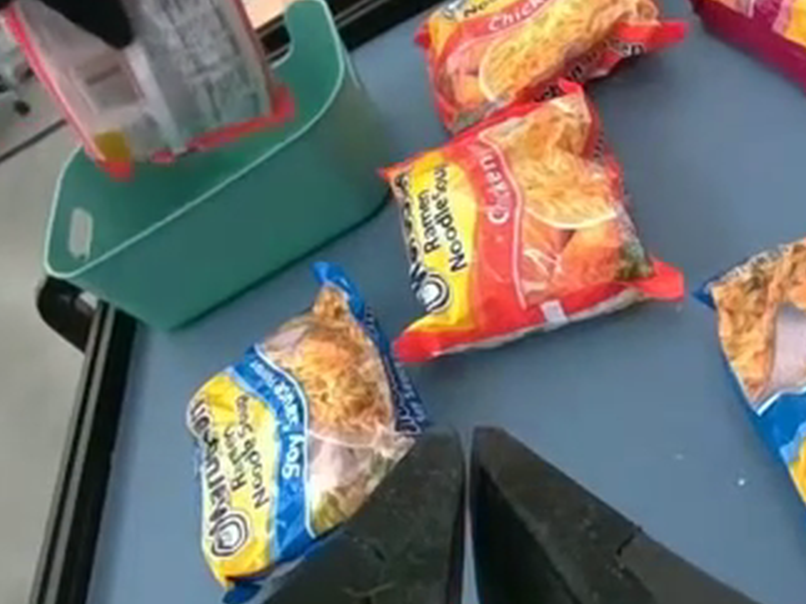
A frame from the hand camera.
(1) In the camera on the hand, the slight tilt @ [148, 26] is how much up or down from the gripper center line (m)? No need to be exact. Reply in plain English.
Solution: The slight tilt @ [148, 26] is 0.06 metres up.
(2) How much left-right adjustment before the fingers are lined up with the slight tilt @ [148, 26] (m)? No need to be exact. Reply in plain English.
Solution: 0.13 metres to the left, approximately.
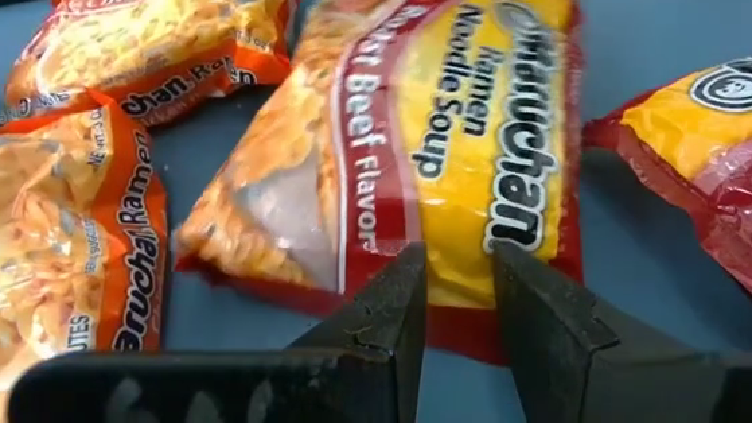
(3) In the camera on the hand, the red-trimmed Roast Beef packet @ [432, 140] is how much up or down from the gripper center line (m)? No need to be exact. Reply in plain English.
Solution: The red-trimmed Roast Beef packet @ [432, 140] is 0.03 metres up.
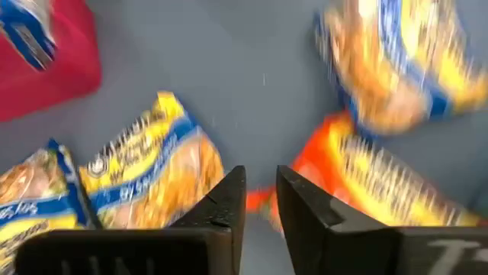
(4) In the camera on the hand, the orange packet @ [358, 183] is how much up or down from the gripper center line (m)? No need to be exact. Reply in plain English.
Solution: The orange packet @ [358, 183] is 0.04 metres down.
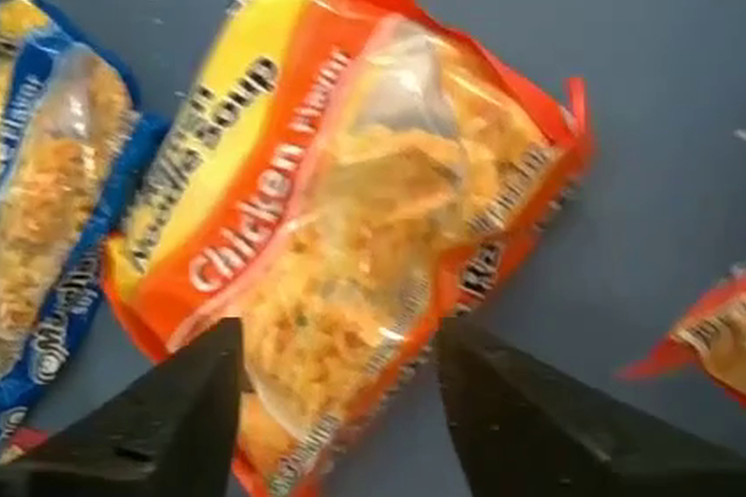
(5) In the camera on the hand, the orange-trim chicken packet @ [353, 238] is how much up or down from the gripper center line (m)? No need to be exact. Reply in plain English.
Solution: The orange-trim chicken packet @ [353, 238] is 0.01 metres up.
